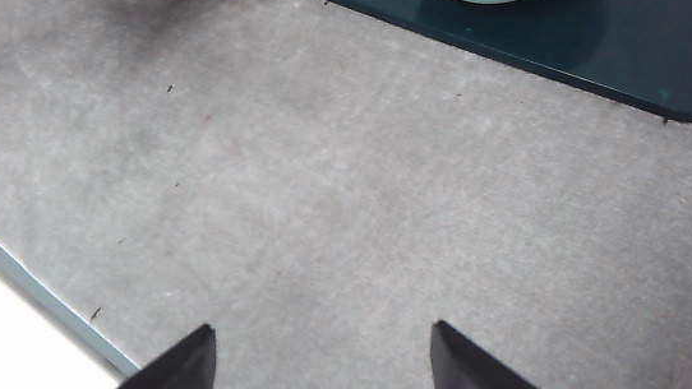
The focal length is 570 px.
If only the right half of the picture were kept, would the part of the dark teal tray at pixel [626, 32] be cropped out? No.
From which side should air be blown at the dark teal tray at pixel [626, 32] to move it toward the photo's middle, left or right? Right.
